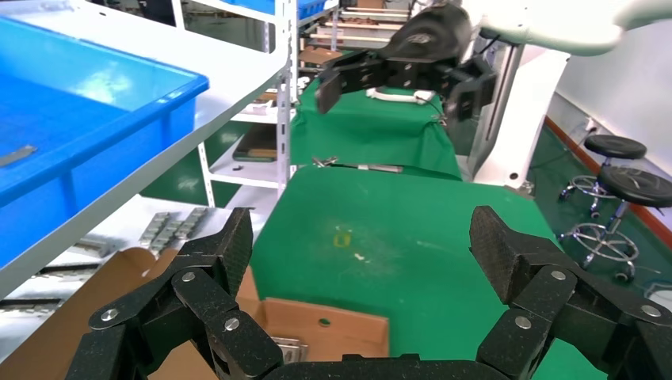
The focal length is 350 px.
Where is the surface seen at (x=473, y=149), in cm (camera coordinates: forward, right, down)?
(207.0, 82.2, -27.1)

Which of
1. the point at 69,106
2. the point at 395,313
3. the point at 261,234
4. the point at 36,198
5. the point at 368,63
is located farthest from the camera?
the point at 261,234

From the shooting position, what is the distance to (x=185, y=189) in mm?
2065

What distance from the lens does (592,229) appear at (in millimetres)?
2024

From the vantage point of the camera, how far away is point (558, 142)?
3196 millimetres

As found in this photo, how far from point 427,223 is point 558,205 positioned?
202.5cm

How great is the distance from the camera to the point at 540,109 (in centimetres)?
167.6

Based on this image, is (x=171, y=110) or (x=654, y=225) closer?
(x=171, y=110)

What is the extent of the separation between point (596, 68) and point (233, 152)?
2.990 metres

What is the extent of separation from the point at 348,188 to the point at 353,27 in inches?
93.43

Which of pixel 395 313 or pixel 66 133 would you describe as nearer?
pixel 66 133

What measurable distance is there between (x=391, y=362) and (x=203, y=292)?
0.190 ft

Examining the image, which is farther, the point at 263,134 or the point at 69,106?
the point at 263,134

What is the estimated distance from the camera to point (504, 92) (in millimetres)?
1717

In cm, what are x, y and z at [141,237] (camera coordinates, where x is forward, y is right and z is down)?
(79.8, -45.5, 10.2)

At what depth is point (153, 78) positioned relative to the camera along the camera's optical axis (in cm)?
40.3

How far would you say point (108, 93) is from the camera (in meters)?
0.422

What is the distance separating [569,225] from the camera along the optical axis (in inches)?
83.47

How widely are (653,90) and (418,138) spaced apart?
78.51 inches

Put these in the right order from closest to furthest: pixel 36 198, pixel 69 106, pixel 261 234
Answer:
pixel 36 198 < pixel 69 106 < pixel 261 234

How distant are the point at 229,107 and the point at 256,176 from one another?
4.103ft

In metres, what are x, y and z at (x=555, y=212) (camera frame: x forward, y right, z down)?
(2.225, 1.418, 0.119)

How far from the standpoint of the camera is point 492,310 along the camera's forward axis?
0.557 m
